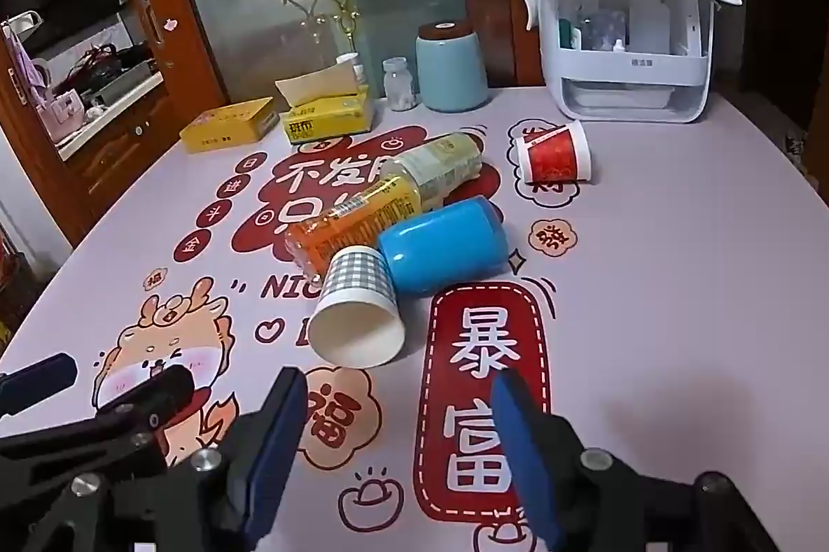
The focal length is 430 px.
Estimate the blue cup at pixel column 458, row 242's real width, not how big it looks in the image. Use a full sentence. To grasp the blue cup at pixel column 458, row 242, the gripper must open about 6.4cm.
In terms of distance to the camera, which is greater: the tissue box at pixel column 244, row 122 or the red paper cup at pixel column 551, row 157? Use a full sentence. In this photo, of the tissue box at pixel column 244, row 122 and the red paper cup at pixel column 551, row 157, the more distant one is the tissue box.
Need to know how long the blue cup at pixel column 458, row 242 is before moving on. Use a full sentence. The maximum extent of the blue cup at pixel column 458, row 242 is roughly 10.0cm.
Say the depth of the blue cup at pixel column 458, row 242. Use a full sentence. The blue cup at pixel column 458, row 242 lies at roughly 35.1cm from the camera.
